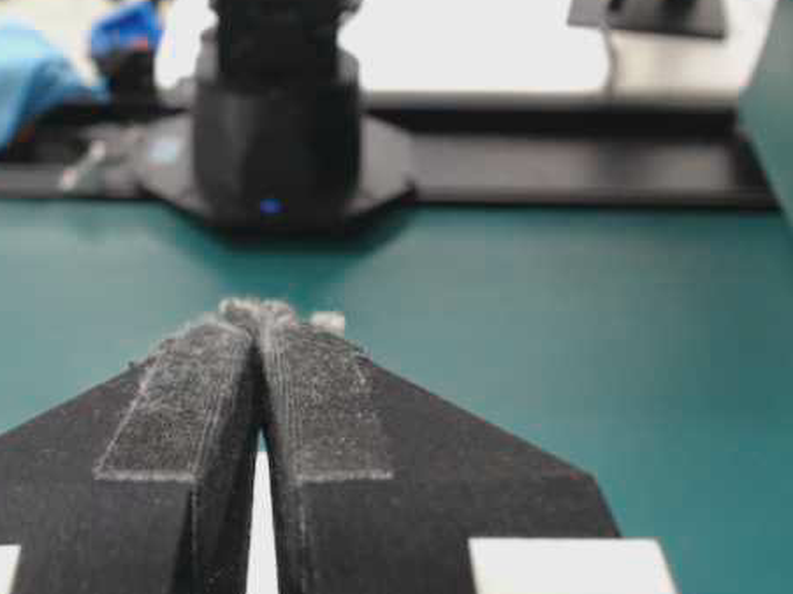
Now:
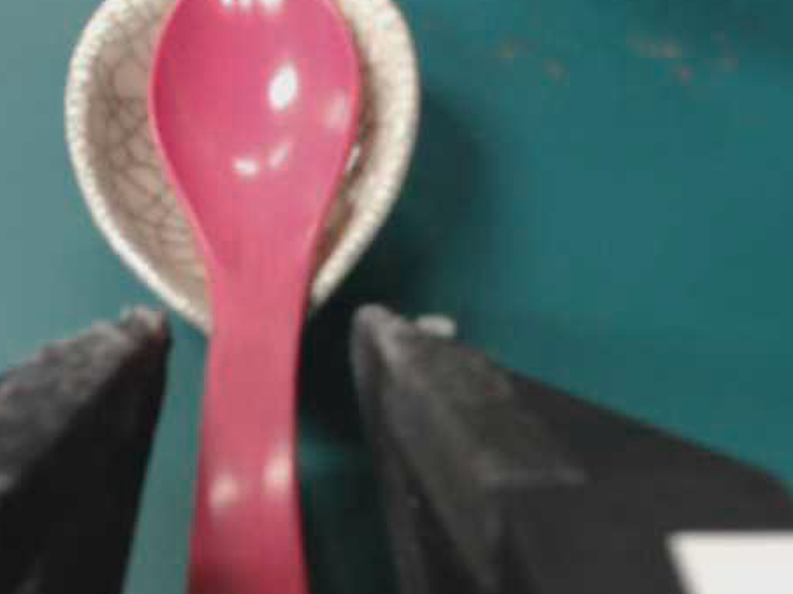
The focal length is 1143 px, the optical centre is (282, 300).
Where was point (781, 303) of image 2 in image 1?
out of view
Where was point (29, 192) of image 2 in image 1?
out of view
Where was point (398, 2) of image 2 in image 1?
out of view
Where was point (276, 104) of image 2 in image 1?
out of view
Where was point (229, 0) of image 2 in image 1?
out of view
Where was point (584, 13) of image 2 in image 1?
out of view
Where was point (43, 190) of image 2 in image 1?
out of view
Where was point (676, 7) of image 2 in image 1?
out of view
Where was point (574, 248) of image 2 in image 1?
out of view
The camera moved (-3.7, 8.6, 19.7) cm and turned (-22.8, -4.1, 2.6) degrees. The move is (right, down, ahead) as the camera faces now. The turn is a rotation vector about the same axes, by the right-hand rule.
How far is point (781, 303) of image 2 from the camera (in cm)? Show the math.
Same point in image 1: out of view, so can't triangulate
Estimated depth: about 20.4 cm
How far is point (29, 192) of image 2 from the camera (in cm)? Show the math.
Same point in image 1: out of view, so can't triangulate
Estimated depth: about 22.9 cm
